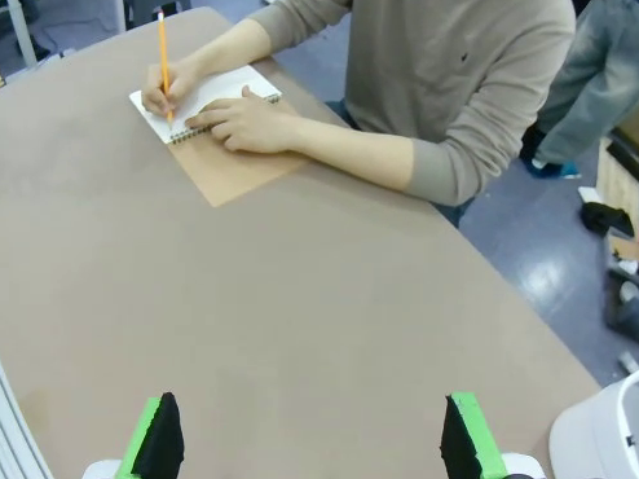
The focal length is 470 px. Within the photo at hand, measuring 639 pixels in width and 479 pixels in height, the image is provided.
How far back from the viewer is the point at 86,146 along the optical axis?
64.4cm

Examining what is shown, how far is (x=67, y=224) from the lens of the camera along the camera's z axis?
56.6 cm

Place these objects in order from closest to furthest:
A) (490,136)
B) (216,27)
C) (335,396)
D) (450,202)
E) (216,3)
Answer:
(335,396)
(490,136)
(450,202)
(216,27)
(216,3)

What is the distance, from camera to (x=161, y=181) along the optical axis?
624mm

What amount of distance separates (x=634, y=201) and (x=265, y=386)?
238.5 centimetres

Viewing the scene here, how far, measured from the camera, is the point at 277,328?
528mm

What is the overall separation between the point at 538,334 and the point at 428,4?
1.690 ft

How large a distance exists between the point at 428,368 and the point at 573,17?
534 mm

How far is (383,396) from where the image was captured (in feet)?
1.64

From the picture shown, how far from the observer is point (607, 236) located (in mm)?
1872

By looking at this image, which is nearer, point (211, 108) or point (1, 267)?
point (1, 267)

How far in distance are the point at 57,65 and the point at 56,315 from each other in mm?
519

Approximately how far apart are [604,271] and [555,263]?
285mm

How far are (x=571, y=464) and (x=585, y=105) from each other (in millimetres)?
1735

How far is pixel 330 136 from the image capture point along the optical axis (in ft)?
2.11

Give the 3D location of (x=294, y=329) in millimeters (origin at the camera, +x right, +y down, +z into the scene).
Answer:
(-29, 102, 530)

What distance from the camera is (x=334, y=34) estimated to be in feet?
7.95

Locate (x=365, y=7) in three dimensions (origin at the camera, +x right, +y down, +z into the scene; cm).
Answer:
(8.0, -41.1, 76.1)

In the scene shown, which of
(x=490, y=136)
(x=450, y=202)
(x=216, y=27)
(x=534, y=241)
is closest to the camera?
(x=490, y=136)

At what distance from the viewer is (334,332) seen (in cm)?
53.4

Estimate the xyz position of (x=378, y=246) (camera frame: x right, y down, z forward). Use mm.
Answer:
(76, 9, 609)

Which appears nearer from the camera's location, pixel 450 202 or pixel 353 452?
pixel 353 452

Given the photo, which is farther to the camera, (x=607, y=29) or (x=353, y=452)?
(x=607, y=29)
